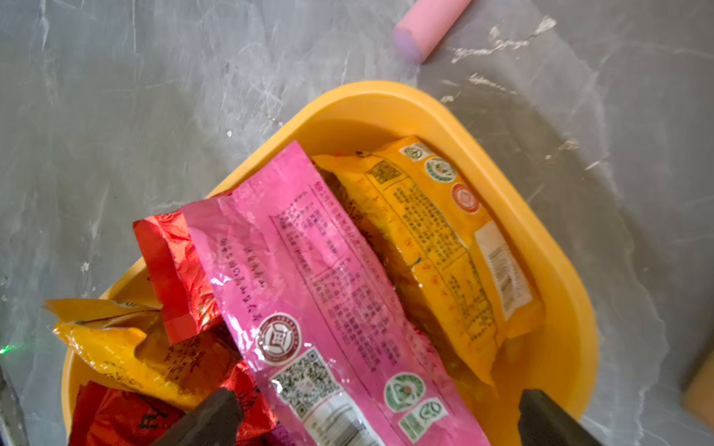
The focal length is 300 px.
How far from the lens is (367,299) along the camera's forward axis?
10.8cm

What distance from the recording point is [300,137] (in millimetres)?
155

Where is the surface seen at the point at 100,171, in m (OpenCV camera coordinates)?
(-0.215, -0.040, 0.267)

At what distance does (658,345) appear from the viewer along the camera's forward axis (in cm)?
15.1

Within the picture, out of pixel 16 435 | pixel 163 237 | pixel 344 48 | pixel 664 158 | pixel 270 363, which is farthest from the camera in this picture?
pixel 16 435

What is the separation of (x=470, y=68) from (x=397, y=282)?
14.3cm

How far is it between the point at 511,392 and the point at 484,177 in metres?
0.09

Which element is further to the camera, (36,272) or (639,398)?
(36,272)

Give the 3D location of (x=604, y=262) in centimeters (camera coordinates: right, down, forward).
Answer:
(13.7, 2.1, 16.2)

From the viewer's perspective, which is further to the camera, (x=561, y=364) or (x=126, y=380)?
(x=126, y=380)

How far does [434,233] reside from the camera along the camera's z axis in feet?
0.41

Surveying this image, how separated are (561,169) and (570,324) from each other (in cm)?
9.7

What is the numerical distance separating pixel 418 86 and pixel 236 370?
0.18 m

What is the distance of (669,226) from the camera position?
6.12 inches

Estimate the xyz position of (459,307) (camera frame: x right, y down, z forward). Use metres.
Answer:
(0.041, 0.031, 0.119)

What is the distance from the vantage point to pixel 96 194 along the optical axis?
0.872ft

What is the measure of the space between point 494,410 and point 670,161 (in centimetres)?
15.7

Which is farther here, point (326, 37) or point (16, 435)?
point (16, 435)

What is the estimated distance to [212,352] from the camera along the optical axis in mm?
155

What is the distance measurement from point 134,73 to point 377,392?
307 mm

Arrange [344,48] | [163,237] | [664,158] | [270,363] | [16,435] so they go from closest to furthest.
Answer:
[270,363] < [163,237] < [664,158] < [344,48] < [16,435]

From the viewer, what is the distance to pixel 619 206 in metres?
0.16

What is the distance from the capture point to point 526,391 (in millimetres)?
78
